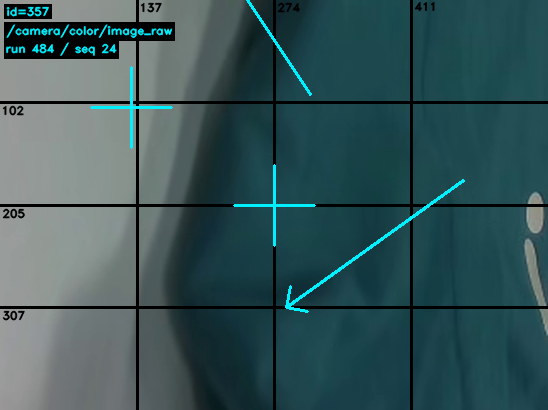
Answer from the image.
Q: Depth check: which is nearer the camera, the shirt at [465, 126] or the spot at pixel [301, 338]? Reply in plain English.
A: The spot at pixel [301, 338] is nearer the lens.
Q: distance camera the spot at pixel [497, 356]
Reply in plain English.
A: Its depth is about 28.2 cm.
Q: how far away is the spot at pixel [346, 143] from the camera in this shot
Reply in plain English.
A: The camera is 22.6 cm from the spot at pixel [346, 143].
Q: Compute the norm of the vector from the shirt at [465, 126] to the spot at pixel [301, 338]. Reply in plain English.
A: Close to 10.2 cm.
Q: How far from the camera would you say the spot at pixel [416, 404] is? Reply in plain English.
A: Close to 25.0 cm.
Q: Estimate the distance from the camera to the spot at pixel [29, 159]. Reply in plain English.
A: Its depth is about 16.7 cm.
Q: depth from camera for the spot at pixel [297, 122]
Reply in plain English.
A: It's about 21.2 cm away.
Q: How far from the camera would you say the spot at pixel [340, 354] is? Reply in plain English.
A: 21.8 cm or so.
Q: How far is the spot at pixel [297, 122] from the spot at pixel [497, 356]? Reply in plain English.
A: Roughly 10.9 cm in a straight line.
